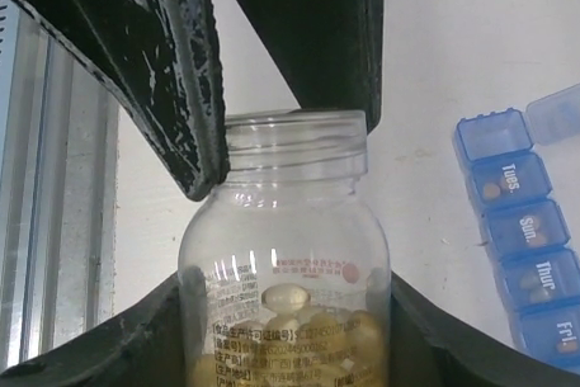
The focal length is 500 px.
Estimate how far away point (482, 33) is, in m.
0.327
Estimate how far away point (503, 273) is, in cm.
26.5
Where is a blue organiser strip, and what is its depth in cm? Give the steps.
Pixel: (559, 330)
Edges: (496, 265), (569, 240)
Apparent size = √((569 - 496)² + (265 - 240)²) = 77 px
Physical size ≈ 4.0 cm
Distance = focal length · physical size / apparent size = 500 · 4.0 / 77 = 26.0 cm
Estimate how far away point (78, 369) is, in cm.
7.5
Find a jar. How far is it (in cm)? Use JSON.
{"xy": [284, 264], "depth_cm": 10.1}
